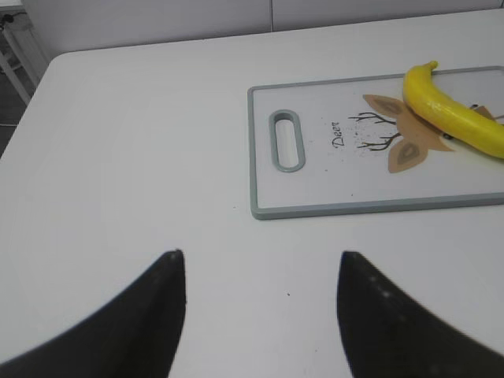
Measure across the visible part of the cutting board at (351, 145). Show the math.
Actual span ≈ 24.5 cm
Edge pixels: (249, 152), (453, 139)
Apparent span = √((453 − 249)² + (152 − 139)²) = 204 px
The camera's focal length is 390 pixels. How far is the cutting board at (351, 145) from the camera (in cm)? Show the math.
Distance from the camera = focal length × actual span / apparent span = 390 × 24.5 / 204 = 46.8 cm
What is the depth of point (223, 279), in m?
0.376
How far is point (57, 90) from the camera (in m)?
0.604
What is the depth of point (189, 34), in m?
0.673
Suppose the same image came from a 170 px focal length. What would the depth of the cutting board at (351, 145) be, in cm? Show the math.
Distance from the camera = focal length × actual span / apparent span = 170 × 24.5 / 204 = 20.4 cm
